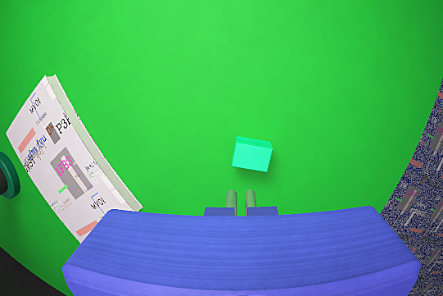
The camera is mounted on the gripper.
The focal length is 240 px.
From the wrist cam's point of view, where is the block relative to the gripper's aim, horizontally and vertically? Right 1.1 centimeters and up 1.2 centimeters
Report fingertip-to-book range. 23.9 centimeters
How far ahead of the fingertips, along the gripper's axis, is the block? 6.9 centimeters
